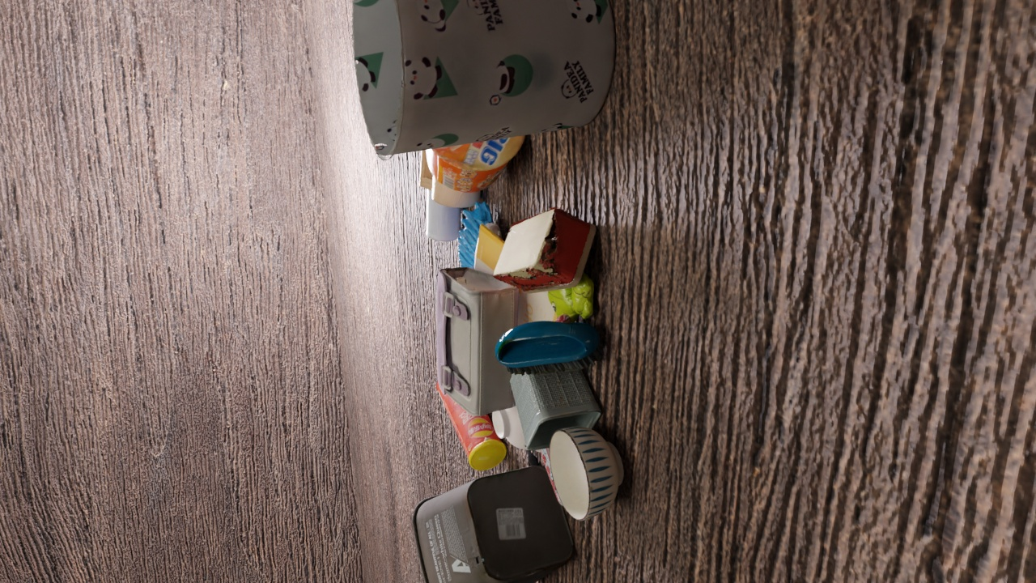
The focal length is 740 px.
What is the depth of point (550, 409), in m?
0.966
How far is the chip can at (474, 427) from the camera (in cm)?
140.8
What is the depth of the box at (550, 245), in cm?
96.4
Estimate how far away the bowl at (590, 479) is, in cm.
95.0
